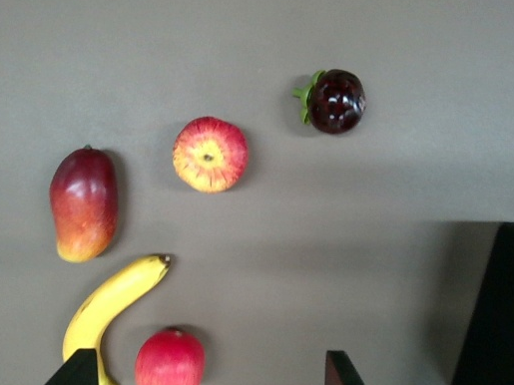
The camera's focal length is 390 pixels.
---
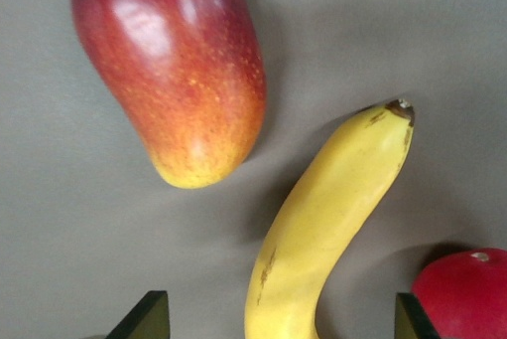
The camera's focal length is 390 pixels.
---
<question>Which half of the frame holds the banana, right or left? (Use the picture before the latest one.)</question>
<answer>left</answer>
